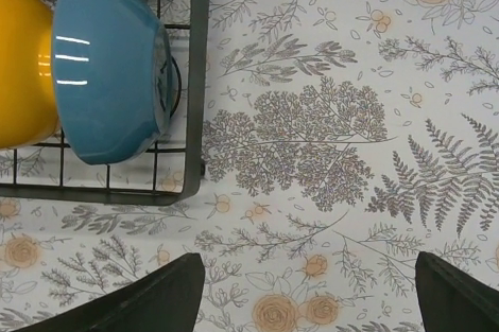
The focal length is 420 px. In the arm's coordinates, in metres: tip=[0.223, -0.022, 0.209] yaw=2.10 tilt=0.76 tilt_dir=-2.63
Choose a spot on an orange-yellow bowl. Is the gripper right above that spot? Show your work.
Orange-yellow bowl: at (13, 98)
Going straight down, the gripper lands at: (308, 205)
Gap right in the image ≈ -0.171 m
Gap up in the image ≈ 0.074 m
Image right, in the arm's axes = (cos(yaw), sin(yaw)) = (cos(2.10), sin(2.10)) = (-0.505, 0.863)
Image up, in the arm's axes = (-sin(yaw), cos(yaw)) = (-0.863, -0.505)
Move = gap right × image right + gap up × image up = -0.171 × (-0.505, 0.863) + 0.074 × (-0.863, -0.505) = (0.022, -0.185) m
Target = tip + move = (0.223, -0.022) + (0.022, -0.185) = (0.245, -0.207) m
Length of the move = √(0.022² + (-0.185)²) = 0.186 m
Lined up (within 0.02 m)? 0.186 ≥ 0.02, so no
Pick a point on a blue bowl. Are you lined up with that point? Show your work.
Blue bowl: at (113, 63)
Going straight down, the gripper lands at: (308, 205)
Gap right in the image ≈ -0.106 m
Gap up in the image ≈ 0.090 m
Image right, in the arm's axes = (cos(yaw), sin(yaw)) = (cos(2.10), sin(2.10)) = (-0.505, 0.863)
Image up, in the arm's axes = (-sin(yaw), cos(yaw)) = (-0.863, -0.505)
Move = gap right × image right + gap up × image up = -0.106 × (-0.505, 0.863) + 0.090 × (-0.863, -0.505) = (-0.024, -0.137) m
Target = tip + move = (0.223, -0.022) + (-0.024, -0.137) = (0.199, -0.159) m
Length of the move = √((-0.024)² + (-0.137)²) = 0.139 m
Lined up (within 0.02 m)? 0.139 ≥ 0.02, so no
